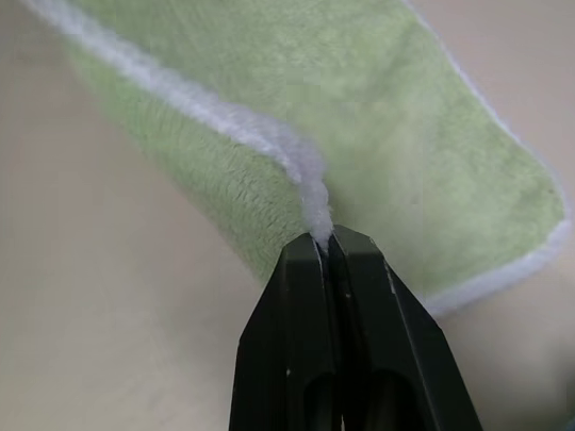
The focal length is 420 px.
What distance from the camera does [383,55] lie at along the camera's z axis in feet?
0.661

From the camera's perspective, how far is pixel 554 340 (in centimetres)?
17.5

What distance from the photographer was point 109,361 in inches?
5.41

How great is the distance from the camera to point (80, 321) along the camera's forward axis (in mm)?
142

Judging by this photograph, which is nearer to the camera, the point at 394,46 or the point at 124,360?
the point at 124,360

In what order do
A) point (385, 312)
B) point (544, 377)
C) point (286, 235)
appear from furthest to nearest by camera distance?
1. point (544, 377)
2. point (286, 235)
3. point (385, 312)

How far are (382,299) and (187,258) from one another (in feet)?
0.300

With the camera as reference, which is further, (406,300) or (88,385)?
(88,385)

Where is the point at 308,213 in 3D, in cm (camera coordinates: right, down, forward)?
(0.5, -0.1, 10.0)

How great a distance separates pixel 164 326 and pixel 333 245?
85 millimetres

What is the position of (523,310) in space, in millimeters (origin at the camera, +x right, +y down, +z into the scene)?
(100, 40, 180)

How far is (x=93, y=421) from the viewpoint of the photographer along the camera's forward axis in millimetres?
128

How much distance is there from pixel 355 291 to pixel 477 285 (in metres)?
0.133

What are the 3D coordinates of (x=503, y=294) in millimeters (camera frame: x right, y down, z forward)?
(93, 34, 181)

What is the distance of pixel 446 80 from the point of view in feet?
0.719

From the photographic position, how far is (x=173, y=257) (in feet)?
0.477

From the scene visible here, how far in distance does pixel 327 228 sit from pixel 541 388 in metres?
0.131

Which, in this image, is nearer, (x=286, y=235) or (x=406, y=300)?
(x=406, y=300)

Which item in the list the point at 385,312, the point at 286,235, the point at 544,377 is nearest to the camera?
the point at 385,312

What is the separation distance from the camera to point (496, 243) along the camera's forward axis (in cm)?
18.9

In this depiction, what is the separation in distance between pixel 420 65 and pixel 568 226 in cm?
10.8

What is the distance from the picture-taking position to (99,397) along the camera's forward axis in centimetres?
13.1

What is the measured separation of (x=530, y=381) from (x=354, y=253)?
0.441ft
